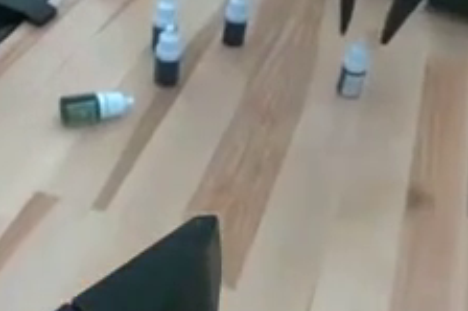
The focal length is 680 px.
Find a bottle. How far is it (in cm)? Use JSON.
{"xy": [88, 109], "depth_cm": 45.3}
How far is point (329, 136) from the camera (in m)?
0.500
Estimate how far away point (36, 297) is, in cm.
35.5
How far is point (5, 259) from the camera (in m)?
0.369
